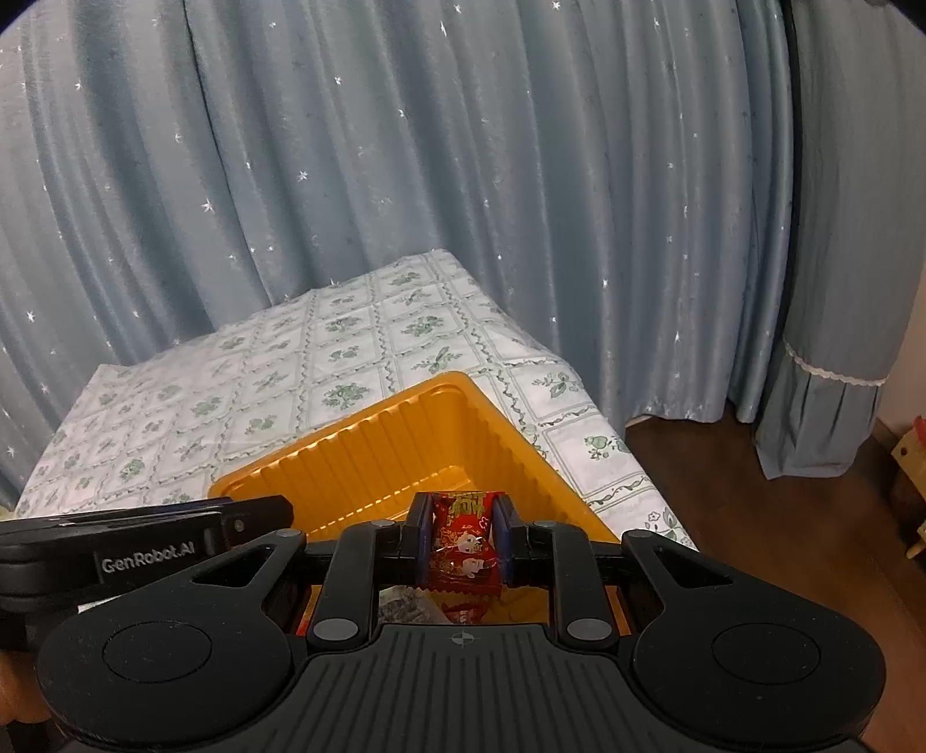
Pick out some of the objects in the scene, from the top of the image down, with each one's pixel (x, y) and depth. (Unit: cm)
1. blue curtain: [616, 175], 78.0 cm
2. yellow plastic bin: [441, 432], 33.0 cm

